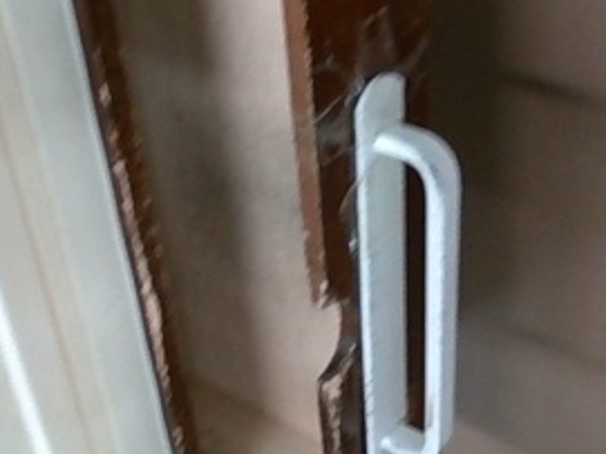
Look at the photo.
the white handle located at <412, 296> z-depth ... 38.6 cm
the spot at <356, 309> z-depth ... 37.4 cm
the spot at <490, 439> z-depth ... 62.6 cm
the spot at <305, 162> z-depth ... 32.5 cm
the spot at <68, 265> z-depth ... 37.8 cm
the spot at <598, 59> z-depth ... 42.9 cm
